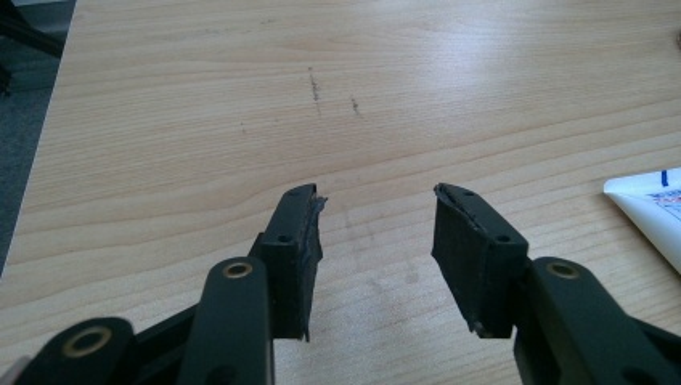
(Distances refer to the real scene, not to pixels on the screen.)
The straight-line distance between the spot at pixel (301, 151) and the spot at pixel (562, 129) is 14 cm.
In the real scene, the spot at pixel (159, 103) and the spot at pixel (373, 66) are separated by 13 cm, point to point.
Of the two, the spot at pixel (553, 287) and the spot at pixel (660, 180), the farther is the spot at pixel (660, 180).
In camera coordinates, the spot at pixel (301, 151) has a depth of 18 cm.
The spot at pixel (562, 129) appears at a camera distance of 19 cm.
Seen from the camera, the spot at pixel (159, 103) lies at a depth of 20 cm.
